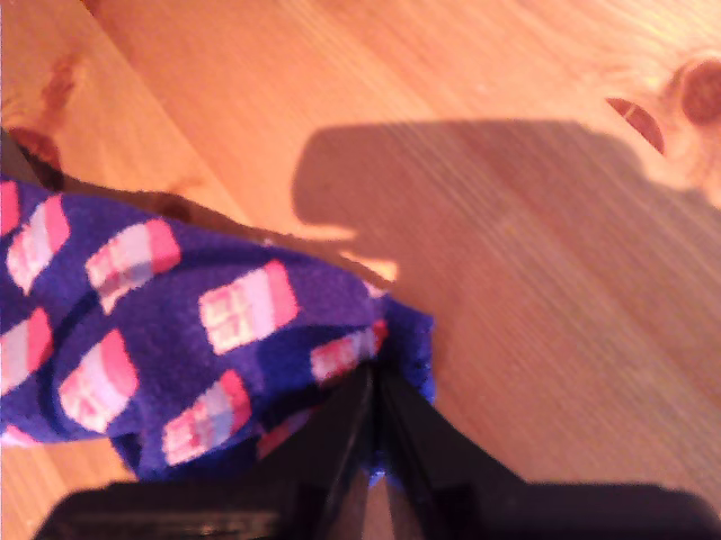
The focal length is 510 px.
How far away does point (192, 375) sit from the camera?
0.115 meters

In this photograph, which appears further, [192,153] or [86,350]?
[192,153]

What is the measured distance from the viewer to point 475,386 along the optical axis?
0.132m

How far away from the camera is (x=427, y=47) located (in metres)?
0.144

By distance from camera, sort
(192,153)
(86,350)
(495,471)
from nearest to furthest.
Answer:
1. (495,471)
2. (86,350)
3. (192,153)

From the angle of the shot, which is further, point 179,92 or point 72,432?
point 179,92

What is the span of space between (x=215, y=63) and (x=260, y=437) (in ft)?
0.365

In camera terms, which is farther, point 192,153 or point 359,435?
point 192,153

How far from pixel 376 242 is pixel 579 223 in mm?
53

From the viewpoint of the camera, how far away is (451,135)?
14.0 centimetres

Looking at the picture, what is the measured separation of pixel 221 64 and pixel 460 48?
7.2cm

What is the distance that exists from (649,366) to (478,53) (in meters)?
0.092

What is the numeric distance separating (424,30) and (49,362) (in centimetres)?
12.9

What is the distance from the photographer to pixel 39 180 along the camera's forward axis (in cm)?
16.8

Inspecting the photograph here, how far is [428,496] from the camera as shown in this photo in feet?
0.246

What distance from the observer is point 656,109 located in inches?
5.10

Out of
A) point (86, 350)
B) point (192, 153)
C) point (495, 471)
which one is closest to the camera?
point (495, 471)

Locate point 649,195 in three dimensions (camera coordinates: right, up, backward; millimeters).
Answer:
(70, 19, -128)

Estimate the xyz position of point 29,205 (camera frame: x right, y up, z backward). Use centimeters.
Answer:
(-8.7, 1.7, -13.3)

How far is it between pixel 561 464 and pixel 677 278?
0.175ft

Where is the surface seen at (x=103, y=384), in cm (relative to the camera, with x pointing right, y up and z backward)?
(-5.7, -2.5, -11.2)

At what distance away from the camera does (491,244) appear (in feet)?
0.442

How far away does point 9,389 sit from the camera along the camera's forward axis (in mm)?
119
